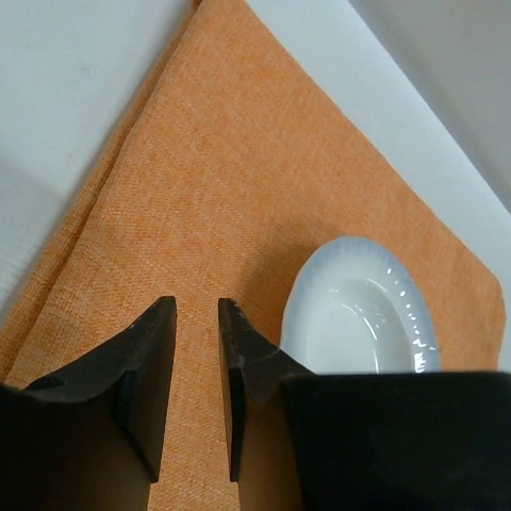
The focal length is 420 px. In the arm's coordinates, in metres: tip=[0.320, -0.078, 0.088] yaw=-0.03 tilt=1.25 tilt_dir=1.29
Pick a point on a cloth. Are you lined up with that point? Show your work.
Cloth: pixel (231, 169)
Going straight down, the gripper lands at: (114, 327)
Offset right in the picture ≈ 0.070 m
Offset up in the picture ≈ 0.106 m
Picture right, in the arm's axes = (cos(yaw), sin(yaw)) = (cos(-0.03), sin(-0.03)) = (1.000, -0.030)
Picture up, in the arm's axes = (-sin(yaw), cos(yaw)) = (0.030, 1.000)
Move = offset right × picture right + offset up × picture up = 0.070 × (1.000, -0.030) + 0.106 × (0.030, 1.000) = (0.073, 0.104) m
Goal = tip + move = (0.320, -0.078) + (0.073, 0.104) = (0.393, 0.026) m
Length of the move = √(0.073² + 0.104²) = 0.127 m
Lined up (within 0.02 m)? 0.127 ≥ 0.02, so no
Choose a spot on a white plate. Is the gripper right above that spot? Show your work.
White plate: pixel (357, 314)
Going straight down, the gripper lands at: (114, 327)
Offset right in the picture ≈ 0.187 m
Offset up in the picture ≈ 0.021 m
Picture right, in the arm's axes = (cos(yaw), sin(yaw)) = (cos(-0.03), sin(-0.03)) = (1.000, -0.030)
Picture up, in the arm's axes = (-sin(yaw), cos(yaw)) = (0.030, 1.000)
Move = offset right × picture right + offset up × picture up = 0.187 × (1.000, -0.030) + 0.021 × (0.030, 1.000) = (0.188, 0.015) m
Goal = tip + move = (0.320, -0.078) + (0.188, 0.015) = (0.508, -0.063) m
Length of the move = √(0.188² + 0.015²) = 0.189 m
Lined up (within 0.02 m)? 0.189 ≥ 0.02, so no
